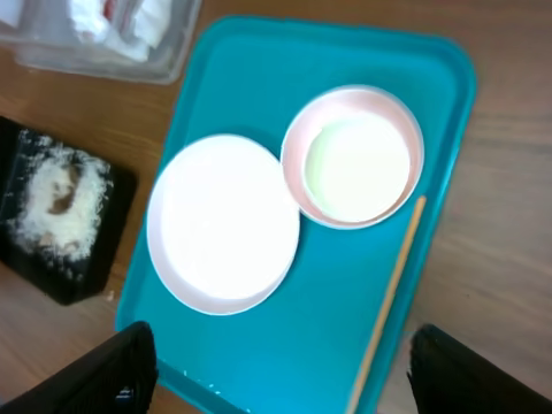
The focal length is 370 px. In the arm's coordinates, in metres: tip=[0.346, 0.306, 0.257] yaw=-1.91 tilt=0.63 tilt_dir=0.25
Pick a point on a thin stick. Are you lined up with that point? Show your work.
Thin stick: at (389, 289)
Going straight down, the gripper lands at: (392, 266)
Error right in the image ~ -0.003 m
Error up in the image ~ -0.020 m
Image right, in the arm's axes = (cos(yaw), sin(yaw)) = (cos(-1.91), sin(-1.91)) = (-0.333, -0.943)
Image up, in the arm's axes = (-sin(yaw), cos(yaw)) = (0.943, -0.333)
Move = error right * image right + error up * image up = -0.003 * (-0.333, -0.943) + (-0.020) * (0.943, -0.333) = (-0.018, 0.009) m
New position = tip + move = (0.346, 0.306) + (-0.018, 0.009) = (0.328, 0.315) m
Distance to move = sqrt((-0.018)**2 + 0.009**2) = 0.02012 m
Lined up (within 0.02 m)? 0.02012 >= 0.02, so no
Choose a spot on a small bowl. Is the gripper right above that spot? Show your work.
Small bowl: at (353, 161)
Going straight down, the gripper lands at: (392, 266)
Error right in the image ~ -0.033 m
Error up in the image ~ 0.099 m
Image right, in the arm's axes = (cos(yaw), sin(yaw)) = (cos(-1.91), sin(-1.91)) = (-0.333, -0.943)
Image up, in the arm's axes = (-sin(yaw), cos(yaw)) = (0.943, -0.333)
Move = error right * image right + error up * image up = -0.033 * (-0.333, -0.943) + 0.099 * (0.943, -0.333) = (0.104, -0.002) m
New position = tip + move = (0.346, 0.306) + (0.104, -0.002) = (0.450, 0.304) m
Distance to move = sqrt(0.104**2 + (-0.002)**2) = 0.104 m
Lined up (within 0.02 m)? 0.104 >= 0.02, so no
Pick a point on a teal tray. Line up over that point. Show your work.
Teal tray: at (423, 69)
Going straight down, the gripper lands at: (392, 266)
Error right in the image ~ 0.032 m
Error up in the image ~ 0.181 m
Image right, in the arm's axes = (cos(yaw), sin(yaw)) = (cos(-1.91), sin(-1.91)) = (-0.333, -0.943)
Image up, in the arm's axes = (-sin(yaw), cos(yaw)) = (0.943, -0.333)
Move = error right * image right + error up * image up = 0.032 * (-0.333, -0.943) + 0.181 * (0.943, -0.333) = (0.160, -0.090) m
New position = tip + move = (0.346, 0.306) + (0.160, -0.090) = (0.506, 0.216) m
Distance to move = sqrt(0.160**2 + (-0.090)**2) = 0.184 m
Lined up to begin with (within 0.02 m)? 0.184 >= 0.02, so no
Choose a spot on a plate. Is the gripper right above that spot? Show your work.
Plate: at (222, 223)
Going straight down, the gripper lands at: (392, 266)
Error right in the image ~ -0.181 m
Error up in the image ~ 0.042 m
Image right, in the arm's axes = (cos(yaw), sin(yaw)) = (cos(-1.91), sin(-1.91)) = (-0.333, -0.943)
Image up, in the arm's axes = (-sin(yaw), cos(yaw)) = (0.943, -0.333)
Move = error right * image right + error up * image up = -0.181 * (-0.333, -0.943) + 0.042 * (0.943, -0.333) = (0.100, 0.157) m
New position = tip + move = (0.346, 0.306) + (0.100, 0.157) = (0.446, 0.463) m
Distance to move = sqrt(0.100**2 + 0.157**2) = 0.186 m
Lined up (within 0.02 m)? 0.186 >= 0.02, so no
